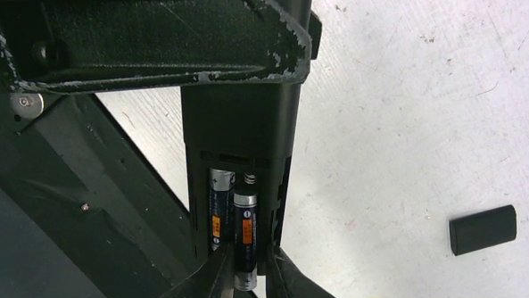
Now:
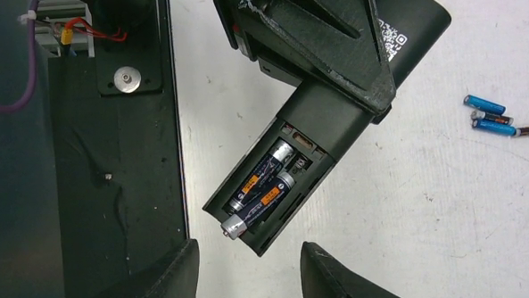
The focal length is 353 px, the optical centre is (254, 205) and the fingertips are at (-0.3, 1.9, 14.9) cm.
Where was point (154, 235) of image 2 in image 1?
[163, 234]
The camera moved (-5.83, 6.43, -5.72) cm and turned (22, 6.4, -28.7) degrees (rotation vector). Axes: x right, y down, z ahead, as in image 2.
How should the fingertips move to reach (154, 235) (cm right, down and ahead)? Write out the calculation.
Match in image 1: (163, 234)
Lens distortion: small
Corrected for the turn = (163, 234) rotated by (-22, -6.4, 28.7) degrees = (72, 313)
Disparity in x = 72 - 154 = -82 px
Pixels from centre = 72 - 254 = -182 px
Depth = (focal length * move right - pixels from centre * move ahead) / disparity = (353 * (-5.83) - (-182) * (-5.72)) / (-82) = (-2057.99 - 1041.04) / (-82) = -3099.03 / (-82) = 37.8 cm
Right of the camera = (x - centre x) * depth / focal length = (154 - 254) * 37.8 / 353 = -10.7 cm
Down from the camera = (y - centre y) * depth / focal length = (235 - 205) * 37.8 / 353 = 3.2 cm
Offset = (right, down, depth) - fingertips = (-10.7, 3.2, 37.8) - (-0.3, 1.9, 14.9) = (-10.4, 1.3, 22.9) cm
If I closed now, would that point be between the fingertips? no
